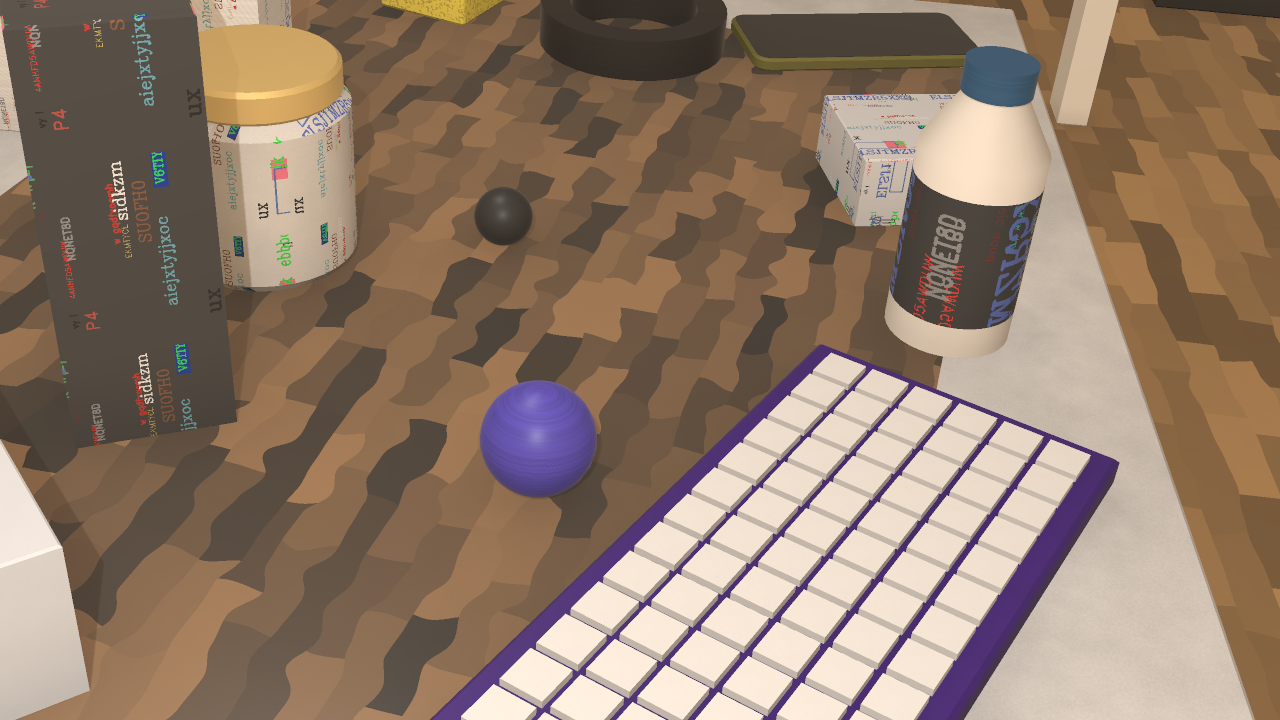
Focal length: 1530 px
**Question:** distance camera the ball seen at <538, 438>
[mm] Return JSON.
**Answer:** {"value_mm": 537}

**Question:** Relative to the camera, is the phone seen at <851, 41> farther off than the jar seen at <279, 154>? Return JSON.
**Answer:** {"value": true}

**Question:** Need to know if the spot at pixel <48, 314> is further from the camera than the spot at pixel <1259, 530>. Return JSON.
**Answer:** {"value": false}

